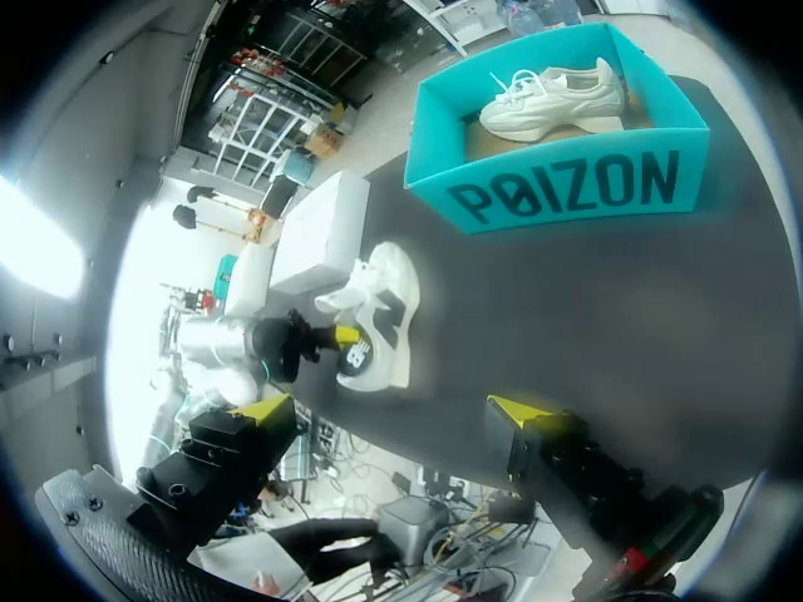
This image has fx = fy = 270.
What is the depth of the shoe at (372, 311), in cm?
50.3
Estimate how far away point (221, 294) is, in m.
1.638
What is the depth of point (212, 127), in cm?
260.9
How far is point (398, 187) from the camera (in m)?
0.612
